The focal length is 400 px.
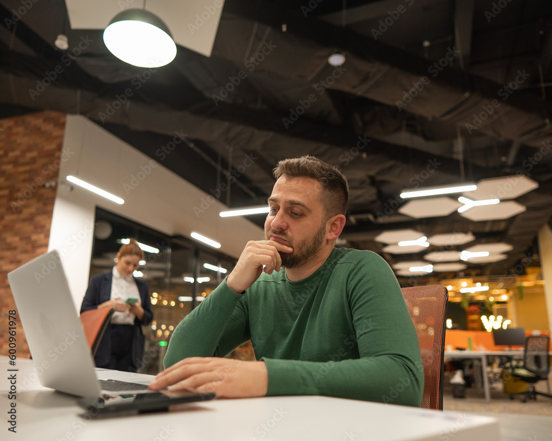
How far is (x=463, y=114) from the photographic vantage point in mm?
4414

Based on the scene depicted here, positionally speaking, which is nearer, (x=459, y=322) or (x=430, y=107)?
(x=430, y=107)

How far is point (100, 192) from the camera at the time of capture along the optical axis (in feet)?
16.3

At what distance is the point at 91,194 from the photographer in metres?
5.92

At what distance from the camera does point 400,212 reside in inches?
343

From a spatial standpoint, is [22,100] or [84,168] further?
[84,168]

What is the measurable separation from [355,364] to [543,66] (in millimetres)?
5876

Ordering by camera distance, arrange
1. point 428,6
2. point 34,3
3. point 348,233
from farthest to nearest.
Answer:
1. point 348,233
2. point 428,6
3. point 34,3

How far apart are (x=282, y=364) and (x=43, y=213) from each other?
18.5 ft

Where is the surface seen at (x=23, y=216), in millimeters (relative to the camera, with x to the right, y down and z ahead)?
(-3485, -50, 5516)

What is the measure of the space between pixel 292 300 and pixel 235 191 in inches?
304

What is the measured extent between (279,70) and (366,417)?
362cm

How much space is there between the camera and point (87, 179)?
579cm

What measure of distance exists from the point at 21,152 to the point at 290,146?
12.9 ft

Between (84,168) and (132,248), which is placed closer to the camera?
(132,248)

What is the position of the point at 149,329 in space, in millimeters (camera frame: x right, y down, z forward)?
(-2444, 2103, 7711)

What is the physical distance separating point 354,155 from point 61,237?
4.24 metres

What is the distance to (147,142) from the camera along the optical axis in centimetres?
678

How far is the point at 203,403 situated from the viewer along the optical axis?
65 centimetres

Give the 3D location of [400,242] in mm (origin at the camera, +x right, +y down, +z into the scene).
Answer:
(3238, 567, 10398)

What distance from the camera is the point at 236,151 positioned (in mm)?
7227

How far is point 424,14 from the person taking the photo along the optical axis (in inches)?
175

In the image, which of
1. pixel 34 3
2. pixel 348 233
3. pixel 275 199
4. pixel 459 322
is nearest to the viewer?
pixel 275 199
